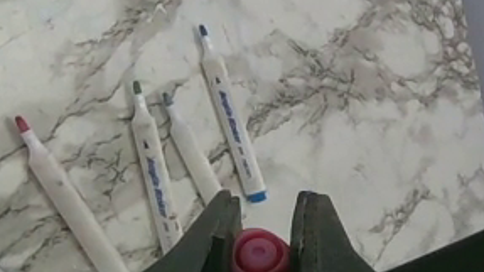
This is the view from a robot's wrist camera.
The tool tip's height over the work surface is 186 millimetres.
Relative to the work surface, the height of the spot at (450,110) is 0 millimetres.
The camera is 287 millimetres above the work surface.
